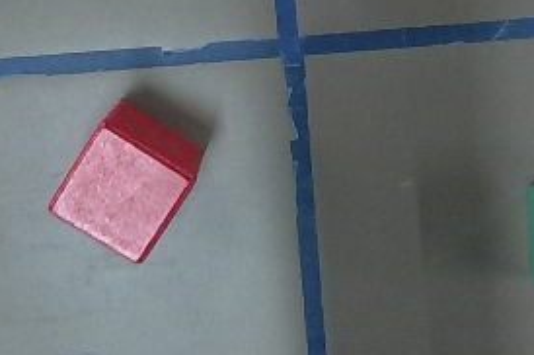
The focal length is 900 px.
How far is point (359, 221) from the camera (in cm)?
45.4
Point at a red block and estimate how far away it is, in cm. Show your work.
Location: (121, 194)
Opposite edges: (93, 237), (164, 125)
Size in pixels = √((164 - 93)² + (237 - 125)²) = 133 px
True size ≈ 6.2 cm
Distance = focal length · true size / size in pixels = 900 · 6.2 / 133 = 42.0 cm
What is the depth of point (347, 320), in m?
0.461
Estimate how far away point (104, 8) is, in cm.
43.5
